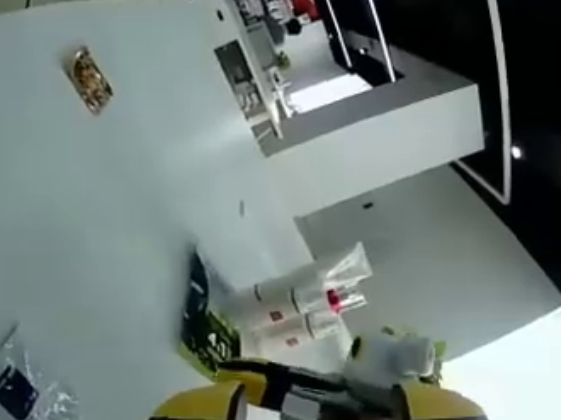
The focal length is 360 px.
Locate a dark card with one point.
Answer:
(19, 395)

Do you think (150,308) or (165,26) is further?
(165,26)

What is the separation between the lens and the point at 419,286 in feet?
9.607

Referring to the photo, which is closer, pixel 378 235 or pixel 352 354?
pixel 352 354

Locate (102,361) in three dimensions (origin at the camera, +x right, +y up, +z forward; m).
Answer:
(-0.116, -0.095, 0.196)

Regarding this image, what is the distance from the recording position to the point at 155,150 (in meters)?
0.398

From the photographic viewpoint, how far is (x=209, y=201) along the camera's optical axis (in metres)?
0.527

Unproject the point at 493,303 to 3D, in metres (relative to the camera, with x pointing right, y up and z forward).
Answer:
(1.762, -0.778, 2.534)

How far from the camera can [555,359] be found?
1967mm

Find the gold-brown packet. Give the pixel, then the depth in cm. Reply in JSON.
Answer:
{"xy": [90, 80], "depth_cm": 29.3}

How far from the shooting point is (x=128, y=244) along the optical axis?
282 mm

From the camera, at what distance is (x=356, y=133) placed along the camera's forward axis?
2880 millimetres

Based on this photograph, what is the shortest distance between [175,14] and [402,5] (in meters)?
3.855

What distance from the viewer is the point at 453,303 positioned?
2696mm

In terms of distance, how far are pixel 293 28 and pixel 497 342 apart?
3.946 meters

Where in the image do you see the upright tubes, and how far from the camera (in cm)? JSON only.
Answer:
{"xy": [308, 306], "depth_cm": 45.1}

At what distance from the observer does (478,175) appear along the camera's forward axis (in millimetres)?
3427

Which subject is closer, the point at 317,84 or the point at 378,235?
the point at 378,235

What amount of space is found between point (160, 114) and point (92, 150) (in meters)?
0.192

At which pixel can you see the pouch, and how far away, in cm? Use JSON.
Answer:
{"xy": [204, 322], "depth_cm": 35.9}

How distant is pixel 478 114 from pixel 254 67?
201.8 centimetres
